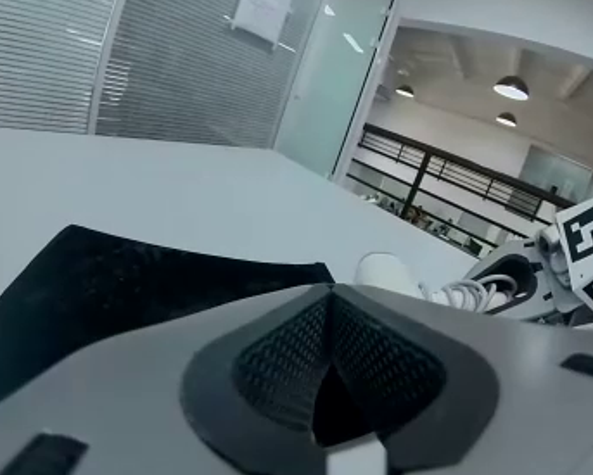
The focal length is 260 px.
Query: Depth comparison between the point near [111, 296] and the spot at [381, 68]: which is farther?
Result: the spot at [381, 68]
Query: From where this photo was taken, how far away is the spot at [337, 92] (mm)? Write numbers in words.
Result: one thousand eight hundred nine millimetres
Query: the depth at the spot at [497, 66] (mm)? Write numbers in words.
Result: two thousand eight hundred fifty millimetres
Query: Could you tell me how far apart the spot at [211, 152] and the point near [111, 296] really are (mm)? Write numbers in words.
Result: five hundred ninety-two millimetres
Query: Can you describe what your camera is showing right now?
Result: My gripper is in the foreground over a pale tabletop, with a piece of dark material lying to the left. On the right there is a white cylindrical object and some white robotic equipment with coiled cable and a black-and-white marker. Behind the table are glass panels with blinds, and an open area with a black railing and hanging dome lamps.
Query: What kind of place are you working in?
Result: An indoor office-like space
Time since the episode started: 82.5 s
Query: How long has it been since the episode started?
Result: 82.5 s
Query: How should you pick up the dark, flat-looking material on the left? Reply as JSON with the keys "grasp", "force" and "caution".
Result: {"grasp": "pinch a free edge or corner between the fingers", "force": "gentle", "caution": "lift slowly and keep clear of the white cable on the right"}
